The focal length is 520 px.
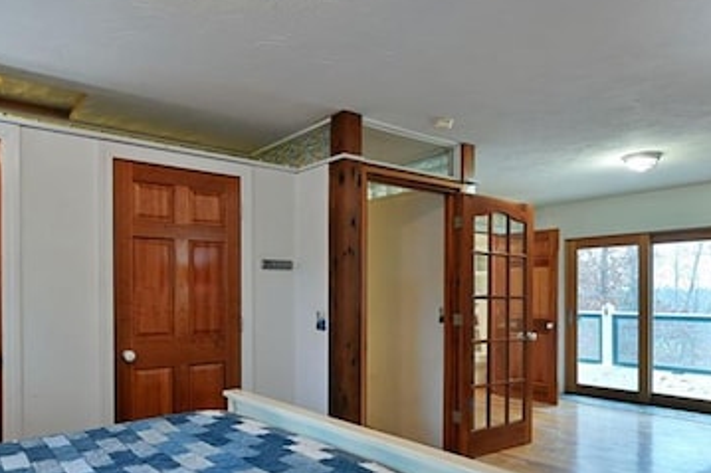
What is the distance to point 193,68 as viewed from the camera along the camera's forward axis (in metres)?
2.72

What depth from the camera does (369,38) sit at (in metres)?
2.48

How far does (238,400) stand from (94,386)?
99 cm

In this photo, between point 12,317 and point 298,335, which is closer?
point 12,317

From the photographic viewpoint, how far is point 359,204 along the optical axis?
133 inches

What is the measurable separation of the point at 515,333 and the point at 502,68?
2.46 metres

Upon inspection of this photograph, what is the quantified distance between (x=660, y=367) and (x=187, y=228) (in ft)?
17.6

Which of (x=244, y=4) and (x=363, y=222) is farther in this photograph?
(x=363, y=222)

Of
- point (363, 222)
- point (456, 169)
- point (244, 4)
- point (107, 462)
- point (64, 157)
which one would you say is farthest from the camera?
point (456, 169)

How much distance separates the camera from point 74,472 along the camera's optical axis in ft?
4.64

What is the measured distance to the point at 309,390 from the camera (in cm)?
349

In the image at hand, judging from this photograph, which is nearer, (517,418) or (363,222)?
(363,222)

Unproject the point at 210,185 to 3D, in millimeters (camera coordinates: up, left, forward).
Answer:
(320, 953, 3369)

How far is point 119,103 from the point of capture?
10.5ft

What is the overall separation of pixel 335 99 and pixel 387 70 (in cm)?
48

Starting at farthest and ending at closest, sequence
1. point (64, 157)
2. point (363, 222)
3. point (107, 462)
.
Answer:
1. point (363, 222)
2. point (64, 157)
3. point (107, 462)

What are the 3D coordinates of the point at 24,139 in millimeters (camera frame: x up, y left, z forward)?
(510, 1773, 2701)

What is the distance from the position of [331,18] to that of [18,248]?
1.95 m

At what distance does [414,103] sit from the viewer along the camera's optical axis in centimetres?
333

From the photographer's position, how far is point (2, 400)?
2.45 m

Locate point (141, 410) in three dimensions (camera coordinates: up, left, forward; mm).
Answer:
(-1047, 1287, 2910)

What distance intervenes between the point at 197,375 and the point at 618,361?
523cm

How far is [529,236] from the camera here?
4.70m
